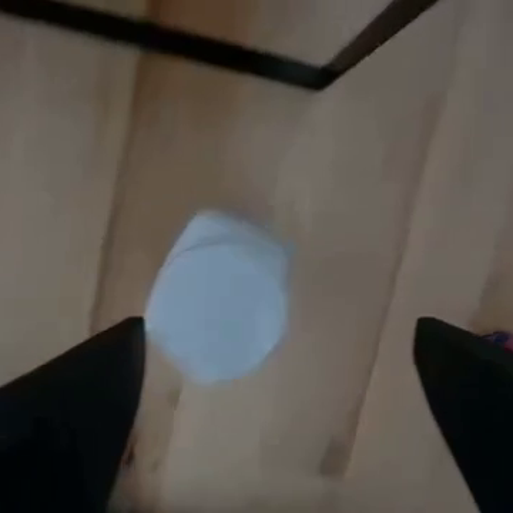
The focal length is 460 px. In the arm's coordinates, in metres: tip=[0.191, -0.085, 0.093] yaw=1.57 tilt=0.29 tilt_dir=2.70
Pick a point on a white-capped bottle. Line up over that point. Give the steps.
White-capped bottle: pixel (215, 295)
Spot straight below the gripper: (271, 321)
Offset right in the image: about -0.016 m
Offset up in the image: about 0.008 m
Image right, in the arm's axes = (cos(yaw), sin(yaw)) = (cos(1.57), sin(1.57)) = (0.001, 1.000)
Image up, in the arm's axes = (-sin(yaw), cos(yaw)) = (-1.000, 0.001)
Move = offset right * image right + offset up * image up = -0.016 * (0.001, 1.000) + 0.008 * (-1.000, 0.001) = (-0.008, -0.016) m
Target = tip + move = (0.191, -0.085) + (-0.008, -0.016) = (0.183, -0.101) m
Length of the move = sqrt((-0.008)^2 + (-0.016)^2) = 0.018 m
Lined up before the move (within 0.02 m)? 0.018 < 0.02, so yes
